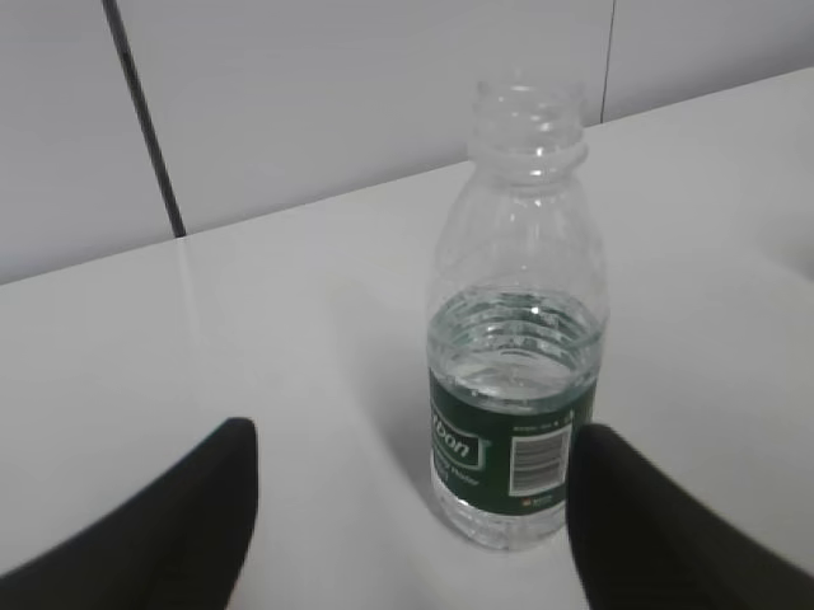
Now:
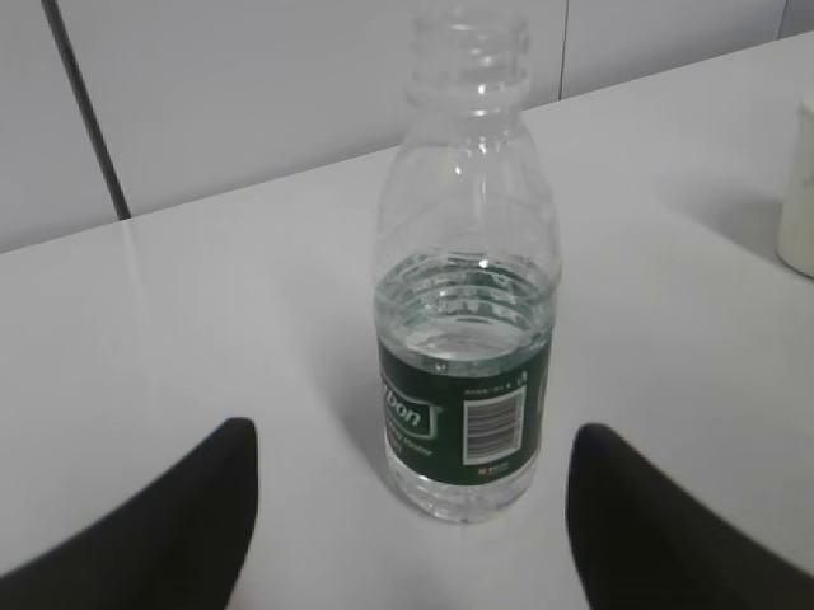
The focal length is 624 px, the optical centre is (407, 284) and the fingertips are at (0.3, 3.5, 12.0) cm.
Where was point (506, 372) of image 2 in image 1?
[554, 411]
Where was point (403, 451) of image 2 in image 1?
[450, 479]
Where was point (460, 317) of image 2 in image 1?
[505, 351]
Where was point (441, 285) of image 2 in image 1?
[489, 320]
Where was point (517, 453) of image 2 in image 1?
[560, 486]
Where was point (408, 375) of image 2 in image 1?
[458, 409]
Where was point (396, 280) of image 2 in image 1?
[447, 315]
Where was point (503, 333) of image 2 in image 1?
[549, 371]
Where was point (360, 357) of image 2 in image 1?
[409, 383]
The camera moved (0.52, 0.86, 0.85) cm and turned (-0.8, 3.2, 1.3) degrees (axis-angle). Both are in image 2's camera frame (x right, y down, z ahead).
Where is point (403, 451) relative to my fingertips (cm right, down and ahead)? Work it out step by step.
Same point in image 1: (450, 479)
Lens distortion: small
Without the rotation = (450, 479) rotated by (0.8, -3.2, -1.3) degrees = (419, 468)
Shift in y = 468 − 451 = 17 px
Pixels from centre = 468 − 284 = 184 px
Depth = (focal length × move down − pixels from centre × move ahead) / shift = (624 × 0.86 − 184 × 0.85) / 17 = (536.64 − 156.4) / 17 = 380.24 / 17 = 22.4 cm
Right of the camera = (x − centre x) × depth / focal length = (403 − 407) × 22.4 / 624 = -0.1 cm
Down from the camera = (y − centre y) × depth / focal length = (451 − 284) × 22.4 / 624 = 6.0 cm
Offset = (right, down, depth) − fingertips = (-0.1, 6.0, 22.4) − (0.3, 3.5, 12.0) = (-0.4, 2.5, 10.4) cm
If I closed now, would that point be between the fingertips? no
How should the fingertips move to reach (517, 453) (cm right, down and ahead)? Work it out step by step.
Same point in image 1: (560, 486)
Lens distortion: small
Without the rotation = (560, 486) rotated by (0.8, -3.2, -1.3) degrees = (527, 471)
Shift in y = 471 − 453 = 18 px
Pixels from centre = 471 − 284 = 187 px
Depth = (focal length × move down − pixels from centre × move ahead) / shift = (624 × 0.86 − 187 × 0.85) / 18 = (536.64 − 158.95) / 18 = 377.69 / 18 = 21.0 cm
Right of the camera = (x − centre x) × depth / focal length = (517 − 407) × 21.0 / 624 = 3.7 cm
Down from the camera = (y − centre y) × depth / focal length = (453 − 284) × 21.0 / 624 = 5.7 cm
Offset = (right, down, depth) − fingertips = (3.7, 5.7, 21.0) − (0.3, 3.5, 12.0) = (3.4, 2.2, 9.0) cm
If I closed now, would that point be between the fingertips? no
